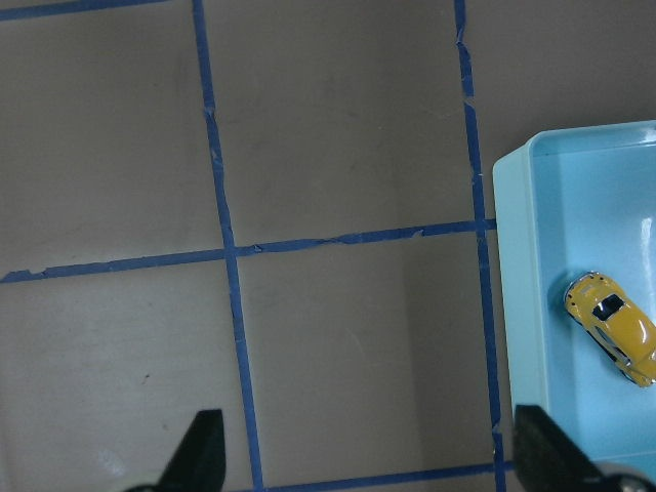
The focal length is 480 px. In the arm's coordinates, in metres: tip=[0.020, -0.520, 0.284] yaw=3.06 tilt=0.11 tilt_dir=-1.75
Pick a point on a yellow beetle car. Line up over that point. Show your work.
Yellow beetle car: at (598, 302)
Where the gripper would land: (341, 304)
Gap right in the image ≈ 0.227 m
Gap up in the image ≈ -0.001 m
Image right, in the arm's axes = (cos(yaw), sin(yaw)) = (cos(3.06), sin(3.06)) = (-0.997, 0.082)
Image up, in the arm's axes = (-sin(yaw), cos(yaw)) = (-0.082, -0.997)
Move = gap right * image right + gap up * image up = 0.227 * (-0.997, 0.082) + (-0.001) * (-0.082, -0.997) = (-0.226, 0.020) m
Target = tip + move = (0.020, -0.520) + (-0.226, 0.020) = (-0.206, -0.500) m
Distance to move = sqrt((-0.226)^2 + 0.020^2) = 0.227 m
Lined up already (within 0.02 m)? 0.227 >= 0.02, so no
